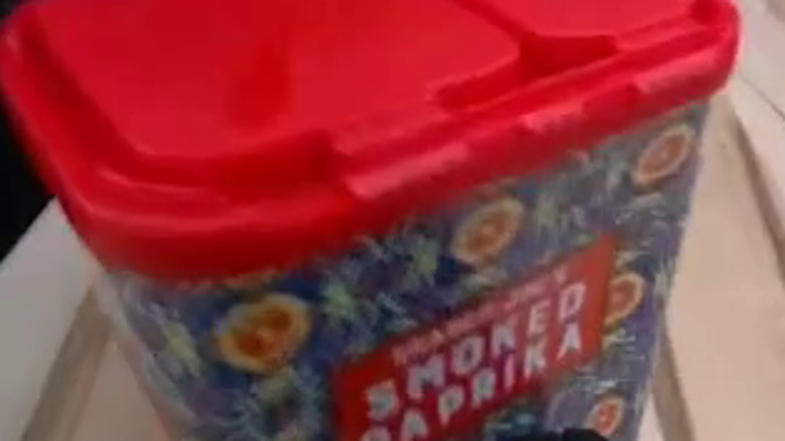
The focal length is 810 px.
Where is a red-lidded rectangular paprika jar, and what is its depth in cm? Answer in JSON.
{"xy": [382, 250], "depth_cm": 7.1}
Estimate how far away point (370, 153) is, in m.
0.067
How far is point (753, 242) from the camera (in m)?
0.197
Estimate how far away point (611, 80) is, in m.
0.076
